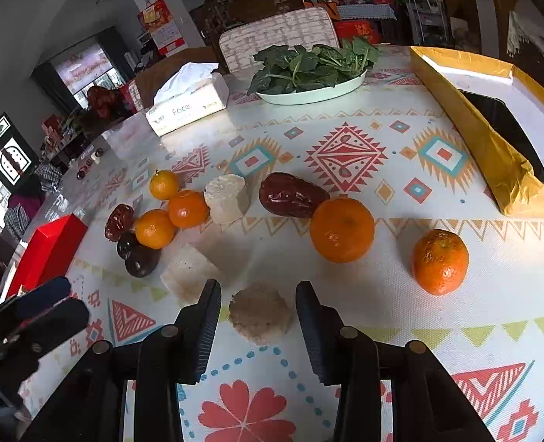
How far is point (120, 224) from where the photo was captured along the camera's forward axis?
219 mm

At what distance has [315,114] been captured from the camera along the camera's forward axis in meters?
0.258

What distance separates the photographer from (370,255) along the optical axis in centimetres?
13.3

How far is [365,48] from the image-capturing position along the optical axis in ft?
0.743

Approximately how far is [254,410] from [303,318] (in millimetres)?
60

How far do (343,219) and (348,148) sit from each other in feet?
0.362

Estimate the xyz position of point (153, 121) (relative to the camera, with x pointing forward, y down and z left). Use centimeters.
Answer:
(35.9, -17.9, 21.0)

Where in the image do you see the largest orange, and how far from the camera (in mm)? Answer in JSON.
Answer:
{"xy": [342, 229], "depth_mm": 117}

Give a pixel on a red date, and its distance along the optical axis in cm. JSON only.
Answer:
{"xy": [293, 194], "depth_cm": 15.0}

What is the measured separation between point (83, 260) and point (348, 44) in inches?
17.61

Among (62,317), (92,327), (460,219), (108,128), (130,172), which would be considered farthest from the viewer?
(108,128)

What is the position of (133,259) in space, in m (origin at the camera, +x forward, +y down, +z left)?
(0.166, 0.031, 0.111)

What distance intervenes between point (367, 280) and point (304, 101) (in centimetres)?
24.2

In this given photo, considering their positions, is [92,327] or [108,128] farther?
[108,128]

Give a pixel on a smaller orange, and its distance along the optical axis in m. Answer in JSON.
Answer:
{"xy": [440, 262], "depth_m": 0.090}

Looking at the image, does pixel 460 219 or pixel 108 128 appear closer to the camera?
pixel 460 219

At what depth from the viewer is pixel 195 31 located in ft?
6.467

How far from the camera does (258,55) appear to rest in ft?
1.147

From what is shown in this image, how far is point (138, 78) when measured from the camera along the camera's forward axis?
80.0 centimetres

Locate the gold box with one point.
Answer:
(491, 140)

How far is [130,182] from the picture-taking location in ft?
1.037
